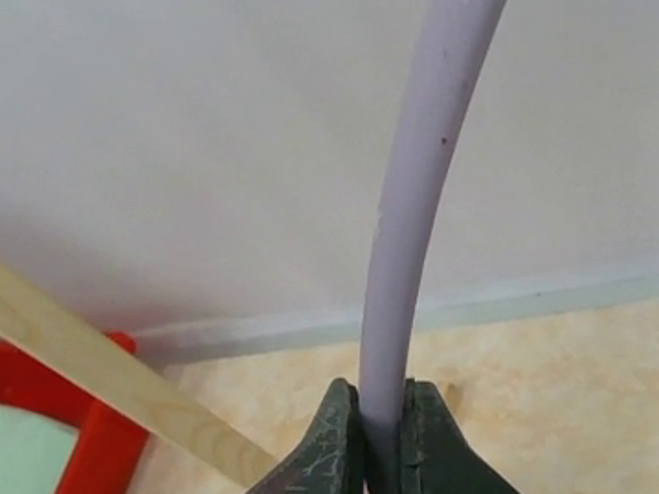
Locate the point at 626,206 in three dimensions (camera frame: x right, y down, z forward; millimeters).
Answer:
(213, -29, 550)

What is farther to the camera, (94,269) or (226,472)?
(94,269)

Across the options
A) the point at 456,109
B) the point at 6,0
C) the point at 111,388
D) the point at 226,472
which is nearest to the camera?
the point at 456,109

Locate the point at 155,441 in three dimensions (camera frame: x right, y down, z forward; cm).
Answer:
(-16.5, 18.7, 77.4)

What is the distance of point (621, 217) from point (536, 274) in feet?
0.308

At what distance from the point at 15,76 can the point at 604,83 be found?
0.403 meters

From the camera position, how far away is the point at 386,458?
10.4cm

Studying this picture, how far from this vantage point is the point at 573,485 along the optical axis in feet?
1.708

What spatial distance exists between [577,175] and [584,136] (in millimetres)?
37

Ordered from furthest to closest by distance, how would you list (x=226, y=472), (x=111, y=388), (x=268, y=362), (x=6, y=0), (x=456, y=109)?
(x=268, y=362) > (x=6, y=0) > (x=226, y=472) > (x=111, y=388) > (x=456, y=109)

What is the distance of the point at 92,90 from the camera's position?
58.3cm

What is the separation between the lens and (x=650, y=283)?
581 millimetres

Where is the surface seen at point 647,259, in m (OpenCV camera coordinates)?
(0.242, 0.010, 0.583)

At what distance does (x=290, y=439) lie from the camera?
2.234 ft

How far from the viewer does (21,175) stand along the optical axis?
682mm

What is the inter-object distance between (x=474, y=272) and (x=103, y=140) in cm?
30.7

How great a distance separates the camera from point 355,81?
52.0 centimetres

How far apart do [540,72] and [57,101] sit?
13.57 inches

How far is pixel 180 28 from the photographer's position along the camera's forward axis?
0.518m

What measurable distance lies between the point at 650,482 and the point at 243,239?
380 mm

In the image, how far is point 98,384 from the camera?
37.9cm

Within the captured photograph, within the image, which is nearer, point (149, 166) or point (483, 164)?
point (483, 164)
